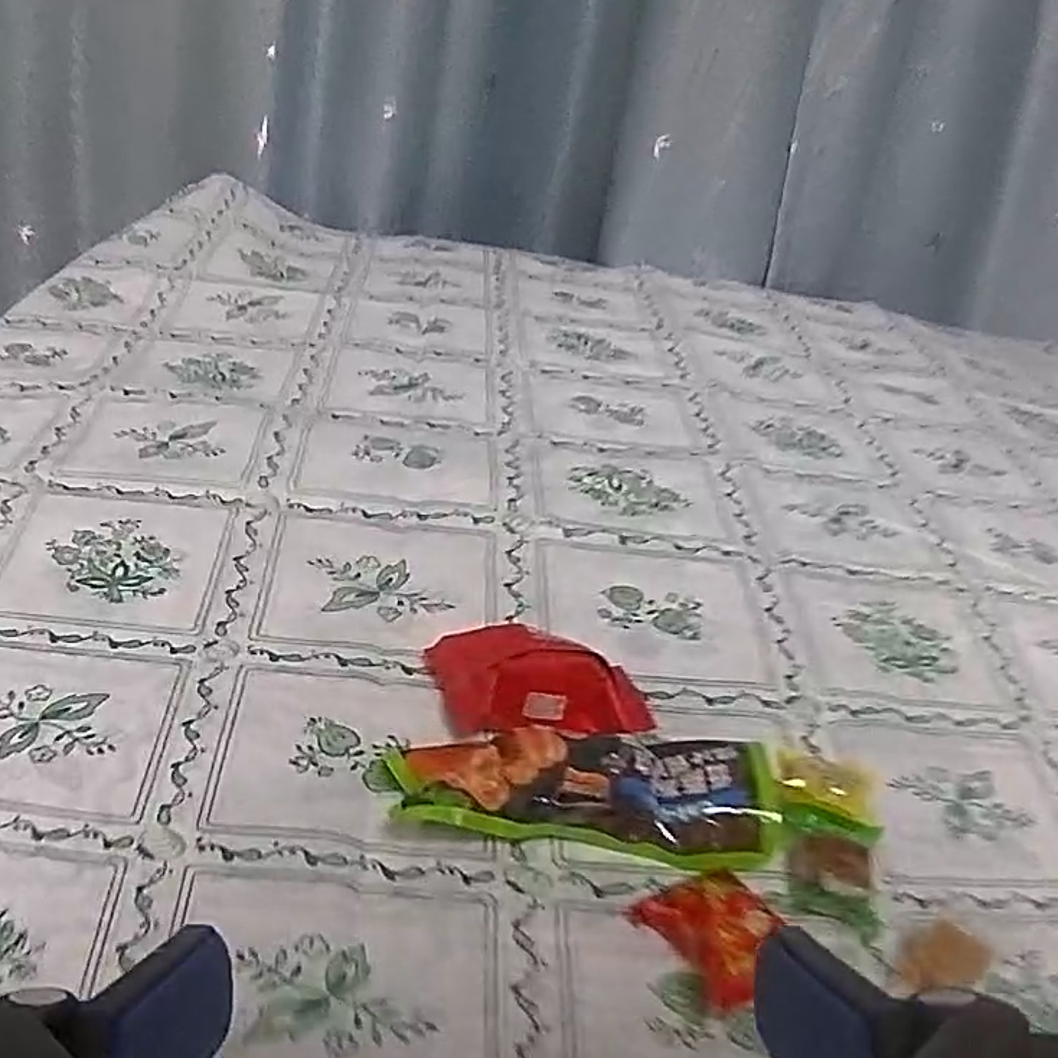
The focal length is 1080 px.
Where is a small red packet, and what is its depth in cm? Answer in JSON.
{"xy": [715, 928], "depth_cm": 27.4}
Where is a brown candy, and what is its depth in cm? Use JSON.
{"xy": [943, 957], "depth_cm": 28.3}
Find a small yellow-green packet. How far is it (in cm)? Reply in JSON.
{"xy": [830, 813], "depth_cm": 31.2}
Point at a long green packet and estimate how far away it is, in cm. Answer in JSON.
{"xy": [590, 789], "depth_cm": 29.8}
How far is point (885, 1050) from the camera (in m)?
0.104
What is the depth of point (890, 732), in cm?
36.3
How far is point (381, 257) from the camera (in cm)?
69.0
